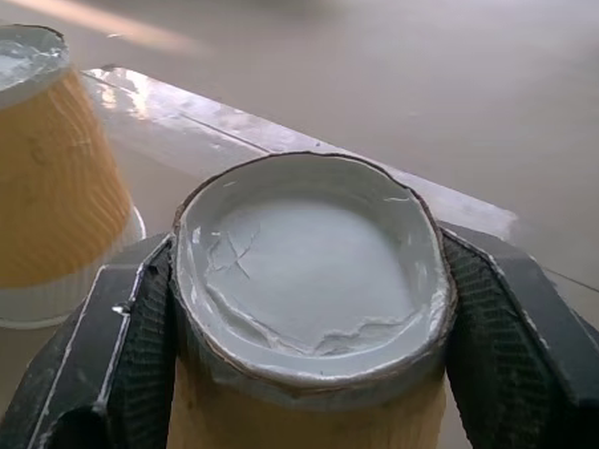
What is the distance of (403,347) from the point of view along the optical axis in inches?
3.12

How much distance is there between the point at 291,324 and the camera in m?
0.083

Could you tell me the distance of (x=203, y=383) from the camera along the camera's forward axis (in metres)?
0.083

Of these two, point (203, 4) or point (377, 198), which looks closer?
point (377, 198)

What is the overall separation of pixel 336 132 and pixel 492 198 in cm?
8.0

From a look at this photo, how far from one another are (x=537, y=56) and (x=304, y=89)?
14.3cm

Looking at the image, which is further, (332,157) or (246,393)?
(332,157)

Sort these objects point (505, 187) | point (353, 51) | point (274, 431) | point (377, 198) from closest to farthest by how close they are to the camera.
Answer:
point (274, 431) < point (377, 198) < point (505, 187) < point (353, 51)

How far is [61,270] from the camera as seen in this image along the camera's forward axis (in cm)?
17.1

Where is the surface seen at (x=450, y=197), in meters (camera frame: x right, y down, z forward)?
(0.064, -0.012, 0.228)

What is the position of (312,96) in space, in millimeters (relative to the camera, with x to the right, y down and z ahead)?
(7, -71, 289)

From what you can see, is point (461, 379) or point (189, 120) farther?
point (189, 120)

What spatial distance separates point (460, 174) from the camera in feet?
0.784

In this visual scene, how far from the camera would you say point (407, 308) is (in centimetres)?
8.5

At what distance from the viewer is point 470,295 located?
86 mm

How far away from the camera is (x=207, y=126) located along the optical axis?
26.8cm

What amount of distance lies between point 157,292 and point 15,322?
0.407 feet

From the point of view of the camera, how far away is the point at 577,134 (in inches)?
10.27

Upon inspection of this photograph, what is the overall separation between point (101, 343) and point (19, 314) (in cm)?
13.3

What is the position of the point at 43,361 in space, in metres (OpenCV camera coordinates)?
(-0.032, 0.017, 0.064)

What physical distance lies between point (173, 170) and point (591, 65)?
245 millimetres

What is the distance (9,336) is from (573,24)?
0.369m

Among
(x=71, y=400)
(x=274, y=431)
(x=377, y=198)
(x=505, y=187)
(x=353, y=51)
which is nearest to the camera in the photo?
(x=71, y=400)
